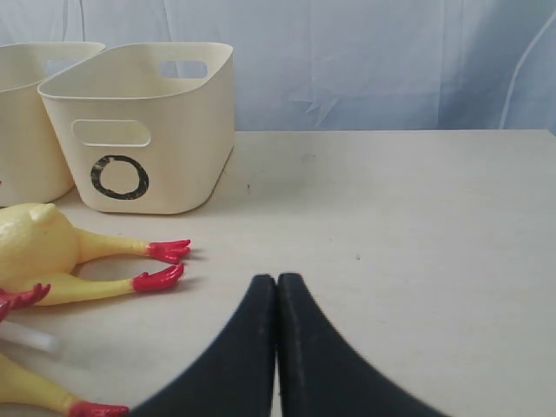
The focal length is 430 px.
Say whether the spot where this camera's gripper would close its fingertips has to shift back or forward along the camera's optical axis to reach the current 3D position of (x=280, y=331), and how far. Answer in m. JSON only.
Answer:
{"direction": "back", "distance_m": 0.025}

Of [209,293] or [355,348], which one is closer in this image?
[355,348]

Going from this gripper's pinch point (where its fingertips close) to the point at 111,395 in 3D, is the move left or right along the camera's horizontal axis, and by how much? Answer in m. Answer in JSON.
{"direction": "left", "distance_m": 0.114}

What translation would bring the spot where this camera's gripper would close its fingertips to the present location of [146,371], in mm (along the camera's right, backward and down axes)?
(-95, -197, 101)

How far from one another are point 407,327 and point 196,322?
6.75 inches

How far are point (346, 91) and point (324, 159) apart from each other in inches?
8.26

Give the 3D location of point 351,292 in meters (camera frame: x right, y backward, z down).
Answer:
(0.066, -0.380, 0.090)

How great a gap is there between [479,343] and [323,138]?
398mm

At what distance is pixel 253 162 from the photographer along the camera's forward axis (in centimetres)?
60.3

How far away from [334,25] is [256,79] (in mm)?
163

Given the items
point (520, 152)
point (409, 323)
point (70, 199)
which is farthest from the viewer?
point (520, 152)

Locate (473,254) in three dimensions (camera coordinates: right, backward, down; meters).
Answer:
(0.190, -0.418, 0.063)

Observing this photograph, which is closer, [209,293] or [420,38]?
[209,293]

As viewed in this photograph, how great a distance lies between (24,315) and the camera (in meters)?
0.369

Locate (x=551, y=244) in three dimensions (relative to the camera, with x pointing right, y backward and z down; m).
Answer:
(0.272, -0.428, 0.054)

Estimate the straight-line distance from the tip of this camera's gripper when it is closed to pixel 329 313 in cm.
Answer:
25.4

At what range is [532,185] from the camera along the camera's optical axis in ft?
1.723

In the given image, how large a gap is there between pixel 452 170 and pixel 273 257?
28.7 centimetres

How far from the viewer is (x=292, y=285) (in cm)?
10.7

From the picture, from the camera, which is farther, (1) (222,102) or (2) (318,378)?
(1) (222,102)

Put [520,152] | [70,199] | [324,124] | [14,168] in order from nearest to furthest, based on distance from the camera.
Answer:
[14,168] < [70,199] < [520,152] < [324,124]

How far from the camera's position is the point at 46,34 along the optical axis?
2.550 ft

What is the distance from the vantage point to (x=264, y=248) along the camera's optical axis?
0.436m

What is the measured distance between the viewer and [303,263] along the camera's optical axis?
1.360ft

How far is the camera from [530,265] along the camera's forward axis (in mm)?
403

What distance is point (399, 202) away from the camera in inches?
19.77

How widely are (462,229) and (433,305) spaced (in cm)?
12.3
